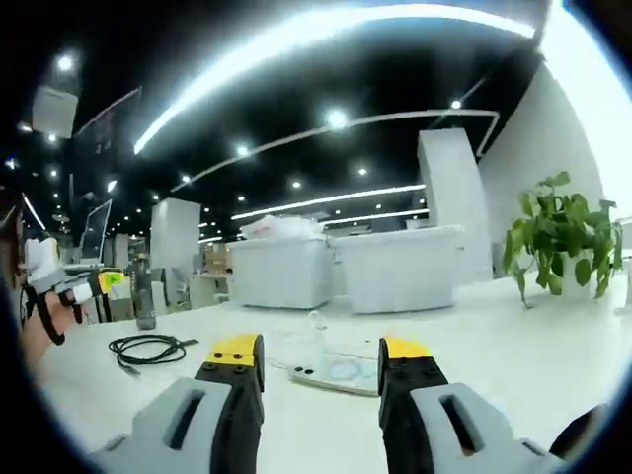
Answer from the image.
- Would you say point (306, 164) or point (220, 99) is farther from the camera? Format: JSON
- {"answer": "point (306, 164)"}
- Would you say point (250, 293) or point (267, 350) is farther from the camera? Format: JSON
- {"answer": "point (250, 293)"}
- Estimate the distance from the camera to point (219, 113). Answer in cm. A rough figure will do. Format: JSON
- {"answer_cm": 230}
- What distance is point (430, 98) from the camera at in cm? A rough figure will do. Format: JSON
- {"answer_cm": 217}
- For this image, determine the depth of point (221, 119). Answer in cm. A rough figure will do. Format: JSON
- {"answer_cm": 245}
- What is the direct line distance between point (219, 113) and point (430, 98) in cm? A rough figure will do. Format: JSON
- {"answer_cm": 298}
- Estimate the distance that separates point (250, 293) and point (221, 119). Answer in cm. A rough figure will do. Format: JSON
- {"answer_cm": 286}
